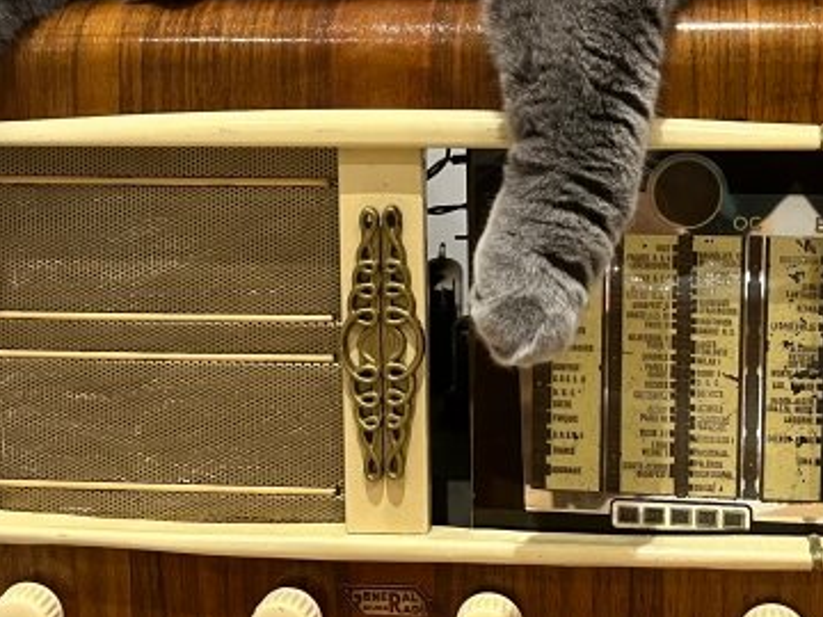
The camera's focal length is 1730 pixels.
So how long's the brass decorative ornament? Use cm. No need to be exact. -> 10
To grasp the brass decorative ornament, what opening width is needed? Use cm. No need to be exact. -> 3
